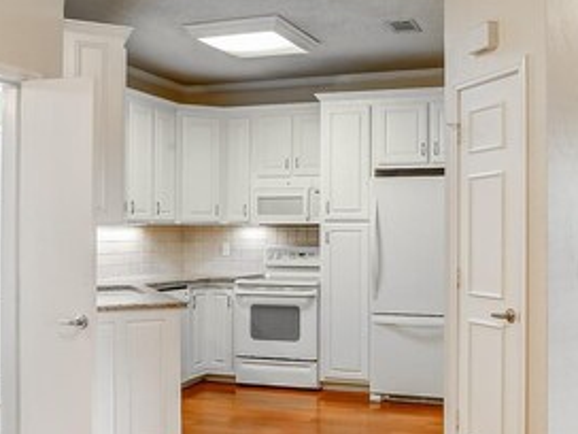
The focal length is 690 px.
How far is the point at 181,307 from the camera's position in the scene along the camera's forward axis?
4128mm

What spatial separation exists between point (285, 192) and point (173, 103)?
1.33 metres

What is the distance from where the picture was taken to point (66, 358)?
3505 millimetres

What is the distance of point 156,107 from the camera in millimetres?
6404

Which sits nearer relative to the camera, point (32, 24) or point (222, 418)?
point (32, 24)

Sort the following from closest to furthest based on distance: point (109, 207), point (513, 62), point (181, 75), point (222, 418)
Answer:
1. point (513, 62)
2. point (109, 207)
3. point (222, 418)
4. point (181, 75)

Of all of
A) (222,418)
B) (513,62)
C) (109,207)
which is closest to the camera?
(513,62)

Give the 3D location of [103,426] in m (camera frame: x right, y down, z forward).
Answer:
(-0.99, 1.15, 3.95)

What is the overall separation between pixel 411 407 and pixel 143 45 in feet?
11.8

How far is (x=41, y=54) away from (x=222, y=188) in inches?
123

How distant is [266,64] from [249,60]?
8.4 inches

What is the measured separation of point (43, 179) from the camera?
11.7 ft

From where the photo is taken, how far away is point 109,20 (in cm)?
506

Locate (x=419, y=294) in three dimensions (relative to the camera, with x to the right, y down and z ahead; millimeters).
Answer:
(1064, 626, 5415)

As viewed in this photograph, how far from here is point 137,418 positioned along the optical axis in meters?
4.01

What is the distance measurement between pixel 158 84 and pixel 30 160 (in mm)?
3561

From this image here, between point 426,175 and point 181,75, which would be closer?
point 426,175

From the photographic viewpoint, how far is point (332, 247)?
5999 mm

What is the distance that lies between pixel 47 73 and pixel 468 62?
2183 millimetres

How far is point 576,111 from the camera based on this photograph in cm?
306

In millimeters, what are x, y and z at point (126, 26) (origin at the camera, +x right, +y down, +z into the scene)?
(-1016, -1226, 4680)

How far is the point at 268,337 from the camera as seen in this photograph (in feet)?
20.4
